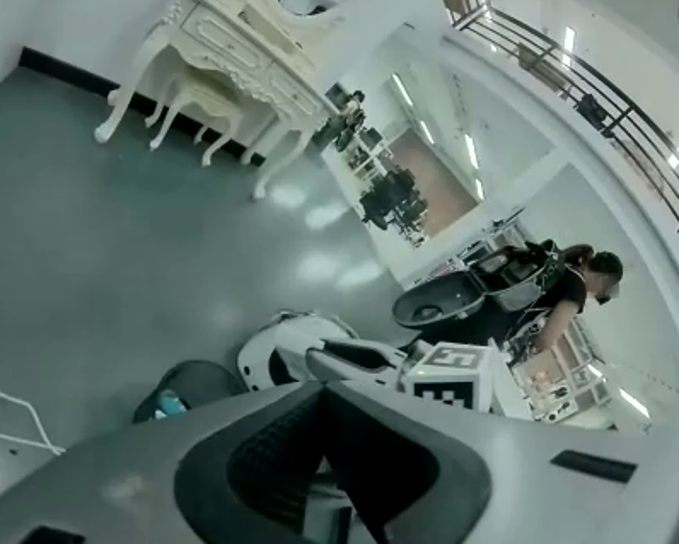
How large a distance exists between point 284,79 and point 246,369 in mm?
1251

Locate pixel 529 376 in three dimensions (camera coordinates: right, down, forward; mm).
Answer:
(2012, 1109, 2332)

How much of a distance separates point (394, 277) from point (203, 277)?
2423 millimetres

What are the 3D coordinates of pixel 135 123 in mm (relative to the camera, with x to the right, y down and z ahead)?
(-1087, -796, 1016)

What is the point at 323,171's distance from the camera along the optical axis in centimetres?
352.0

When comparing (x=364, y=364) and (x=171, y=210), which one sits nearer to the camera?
(x=364, y=364)

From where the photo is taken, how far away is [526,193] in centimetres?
234.5

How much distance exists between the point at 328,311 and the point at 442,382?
140.3 cm

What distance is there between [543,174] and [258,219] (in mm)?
2847

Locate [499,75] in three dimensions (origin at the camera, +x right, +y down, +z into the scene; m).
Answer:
(2.047, -2.407, 2.467)

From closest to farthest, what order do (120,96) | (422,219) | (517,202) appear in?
(120,96) < (517,202) < (422,219)

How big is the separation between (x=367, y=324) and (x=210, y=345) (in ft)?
4.15

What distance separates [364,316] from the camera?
6.363 feet

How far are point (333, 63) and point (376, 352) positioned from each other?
179.7 centimetres

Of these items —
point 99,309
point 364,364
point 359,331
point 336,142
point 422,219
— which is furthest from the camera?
point 422,219

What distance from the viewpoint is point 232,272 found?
1114 mm

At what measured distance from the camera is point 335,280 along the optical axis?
189.6cm

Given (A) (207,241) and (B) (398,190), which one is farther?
(B) (398,190)

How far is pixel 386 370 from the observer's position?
26.6cm

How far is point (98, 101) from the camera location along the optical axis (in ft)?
2.77

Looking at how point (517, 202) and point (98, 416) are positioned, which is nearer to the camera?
point (98, 416)

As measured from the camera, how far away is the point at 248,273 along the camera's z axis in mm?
1194

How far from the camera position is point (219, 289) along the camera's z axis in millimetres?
1002
